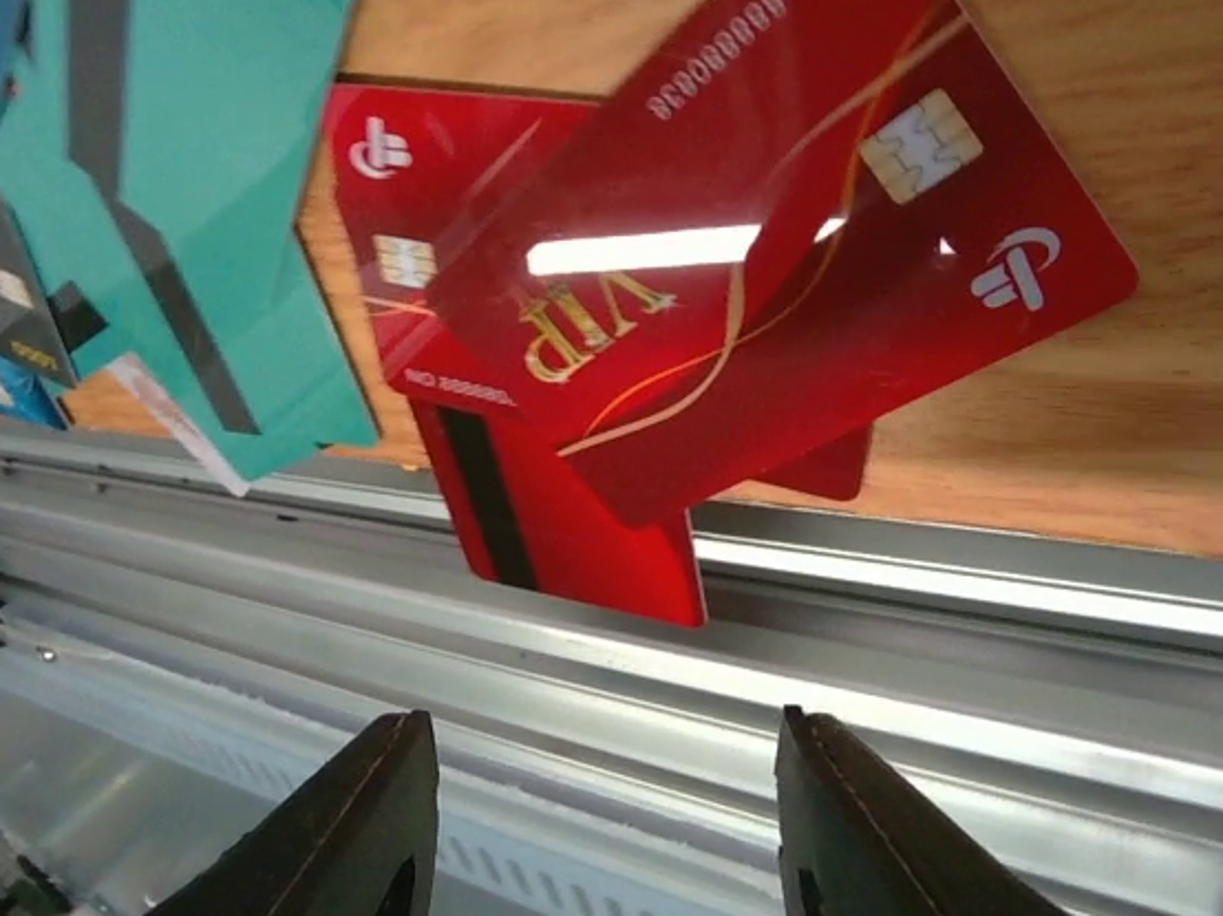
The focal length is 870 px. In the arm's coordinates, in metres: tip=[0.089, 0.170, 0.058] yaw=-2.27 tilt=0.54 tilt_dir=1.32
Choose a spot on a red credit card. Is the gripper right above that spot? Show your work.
Red credit card: pixel (815, 215)
Where the gripper would land: (770, 485)
Error right in the image ≈ 0.000 m
Error up in the image ≈ 0.043 m
Image right, in the arm's axes = (cos(yaw), sin(yaw)) = (cos(-2.27), sin(-2.27)) = (-0.644, -0.765)
Image up, in the arm's axes = (-sin(yaw), cos(yaw)) = (0.765, -0.644)
Move = error right × image right + error up × image up = 0.000 × (-0.644, -0.765) + 0.043 × (0.765, -0.644) = (0.033, -0.028) m
Goal = tip + move = (0.089, 0.170) + (0.033, -0.028) = (0.122, 0.142) m
Length of the move = √(0.033² + (-0.028)²) = 0.043 m
Lined up (within 0.02 m)? 0.043 ≥ 0.02, so no
